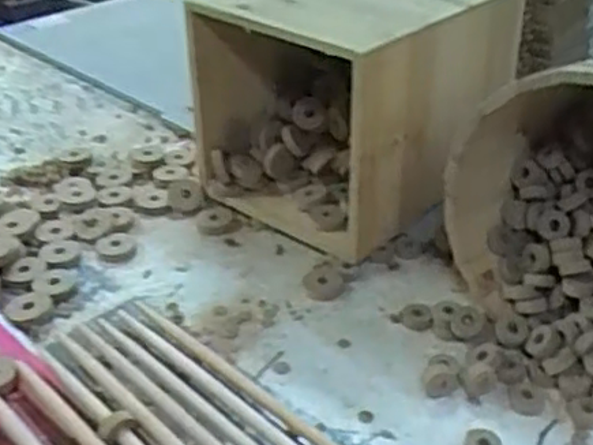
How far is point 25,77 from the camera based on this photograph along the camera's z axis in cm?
107.9

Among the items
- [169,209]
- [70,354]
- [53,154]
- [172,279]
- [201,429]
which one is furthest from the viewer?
[53,154]

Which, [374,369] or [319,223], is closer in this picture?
[374,369]

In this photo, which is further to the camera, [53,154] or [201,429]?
[53,154]

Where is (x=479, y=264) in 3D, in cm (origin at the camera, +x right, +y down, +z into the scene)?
(15.0, 3.4, 61.6)

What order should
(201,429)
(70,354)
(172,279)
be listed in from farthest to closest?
(172,279) → (70,354) → (201,429)

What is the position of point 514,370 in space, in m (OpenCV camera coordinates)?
(0.165, 0.112, 0.567)

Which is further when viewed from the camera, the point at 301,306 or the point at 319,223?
the point at 319,223

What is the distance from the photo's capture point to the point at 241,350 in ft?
2.001

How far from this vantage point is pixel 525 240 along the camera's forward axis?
617 millimetres

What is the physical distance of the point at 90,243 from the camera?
0.729 metres

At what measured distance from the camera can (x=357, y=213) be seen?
66.4 cm

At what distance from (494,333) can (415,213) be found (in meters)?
0.183

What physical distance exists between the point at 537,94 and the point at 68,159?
0.527 meters

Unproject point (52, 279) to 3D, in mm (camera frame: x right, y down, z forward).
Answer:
(-206, 48, 683)

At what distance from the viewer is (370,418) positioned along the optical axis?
0.542 m

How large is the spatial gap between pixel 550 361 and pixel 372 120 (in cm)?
23.3

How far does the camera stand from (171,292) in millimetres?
674

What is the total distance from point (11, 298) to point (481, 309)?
0.386 m

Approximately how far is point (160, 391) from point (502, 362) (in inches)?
9.91

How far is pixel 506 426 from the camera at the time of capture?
523mm

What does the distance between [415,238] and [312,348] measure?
170mm

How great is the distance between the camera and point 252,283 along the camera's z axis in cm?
68.5
